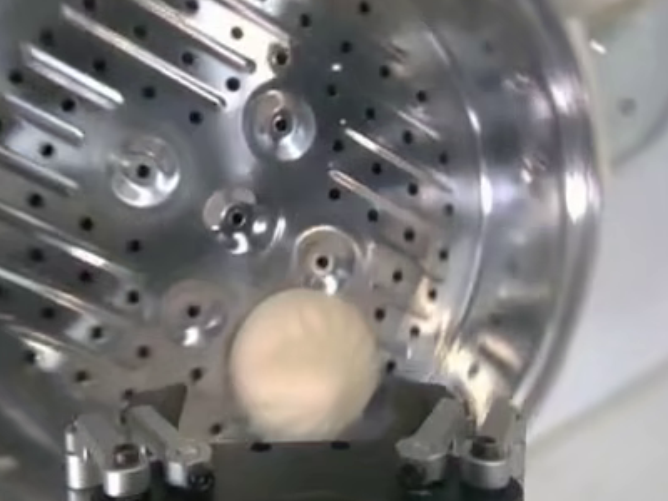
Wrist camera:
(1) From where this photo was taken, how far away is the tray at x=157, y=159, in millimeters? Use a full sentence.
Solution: The z-distance from the camera to the tray at x=157, y=159 is 259 millimeters.
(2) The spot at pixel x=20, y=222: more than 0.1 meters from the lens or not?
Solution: Yes
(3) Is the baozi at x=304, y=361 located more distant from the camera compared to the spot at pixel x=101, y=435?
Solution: Yes
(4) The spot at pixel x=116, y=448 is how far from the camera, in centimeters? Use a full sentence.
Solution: From the viewpoint of this photo, the spot at pixel x=116, y=448 is 14.4 centimeters away.
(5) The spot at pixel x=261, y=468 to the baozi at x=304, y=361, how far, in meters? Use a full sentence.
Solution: The baozi at x=304, y=361 lies at a distance from the spot at pixel x=261, y=468 of about 0.091 meters.
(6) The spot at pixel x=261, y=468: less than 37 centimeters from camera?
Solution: Yes
